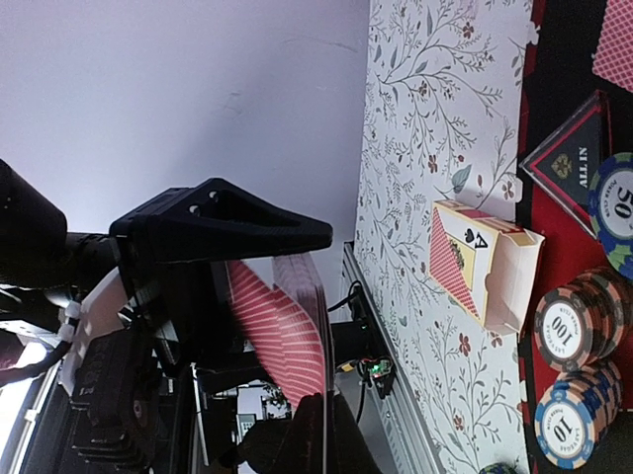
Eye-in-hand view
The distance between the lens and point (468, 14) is 20 cm.
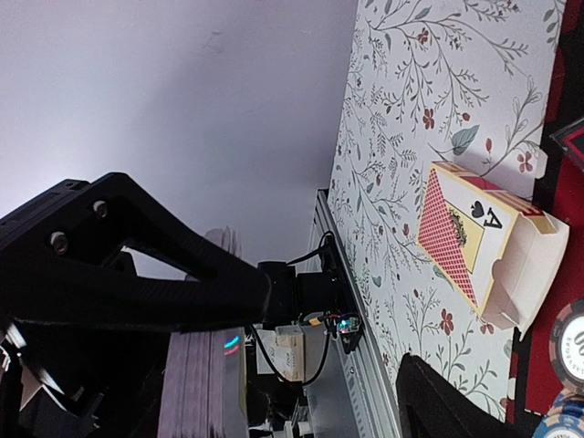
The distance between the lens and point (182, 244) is 9 cm.
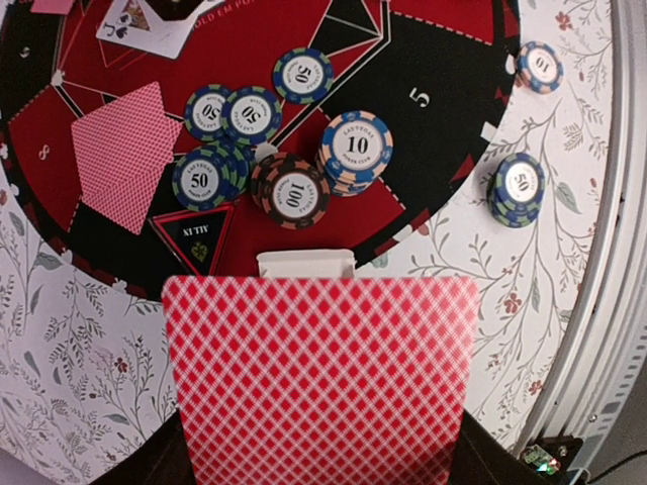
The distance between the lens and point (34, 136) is 22 cm.
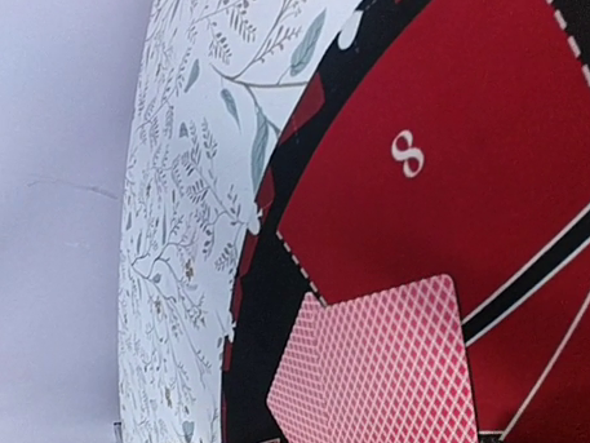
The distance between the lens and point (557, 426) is 7 cm.
